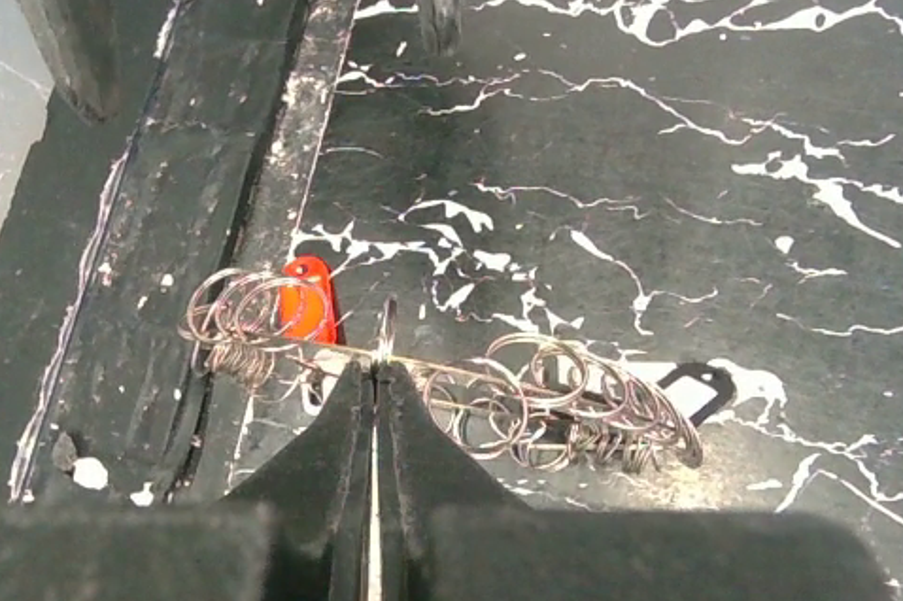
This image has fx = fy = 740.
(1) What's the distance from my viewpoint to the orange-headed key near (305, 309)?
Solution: 0.313 meters
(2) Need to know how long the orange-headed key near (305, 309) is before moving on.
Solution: 0.037 meters
